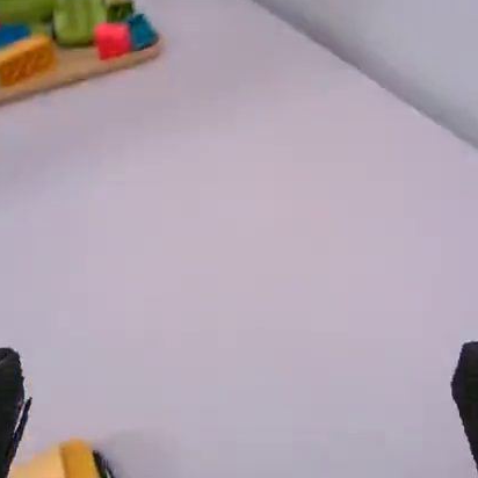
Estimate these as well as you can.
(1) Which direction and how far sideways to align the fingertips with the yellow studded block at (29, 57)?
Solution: Left: 8.2 inches.
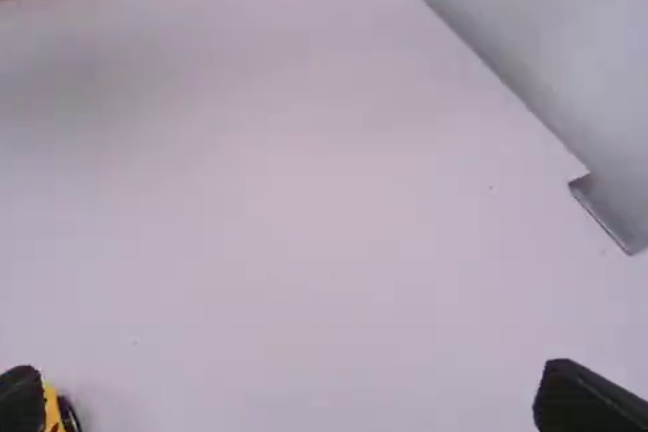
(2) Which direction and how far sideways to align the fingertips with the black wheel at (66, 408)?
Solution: Left: 4.1 inches.
